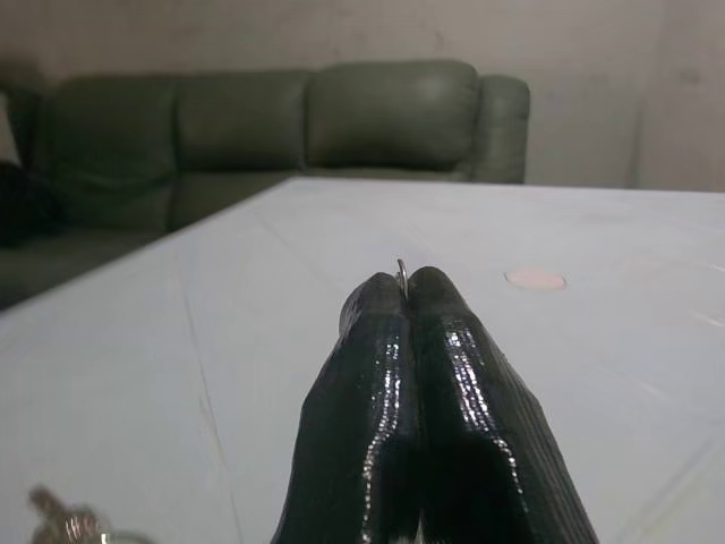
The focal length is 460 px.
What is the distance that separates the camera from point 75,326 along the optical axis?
30.4 centimetres

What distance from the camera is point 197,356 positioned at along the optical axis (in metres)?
0.269

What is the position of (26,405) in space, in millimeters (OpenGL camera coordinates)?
(-166, -69, -229)

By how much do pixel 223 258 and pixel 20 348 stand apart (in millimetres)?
175

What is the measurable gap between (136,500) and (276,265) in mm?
248

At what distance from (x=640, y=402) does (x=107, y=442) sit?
0.817 feet

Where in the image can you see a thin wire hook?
(401, 272)

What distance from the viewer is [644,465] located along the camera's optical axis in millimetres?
187

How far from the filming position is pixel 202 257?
16.87 inches

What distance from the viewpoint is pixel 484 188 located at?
749 mm

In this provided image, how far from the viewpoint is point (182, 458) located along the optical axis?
19.5cm

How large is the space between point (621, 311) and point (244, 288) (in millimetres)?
273

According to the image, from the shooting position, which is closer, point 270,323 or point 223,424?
point 223,424

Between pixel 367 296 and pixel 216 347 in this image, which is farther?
pixel 216 347

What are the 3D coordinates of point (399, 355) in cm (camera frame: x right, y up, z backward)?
(0.6, -1.3, -6.6)

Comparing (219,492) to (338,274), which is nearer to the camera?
(219,492)

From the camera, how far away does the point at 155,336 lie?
29.2 cm

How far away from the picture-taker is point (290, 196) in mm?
683
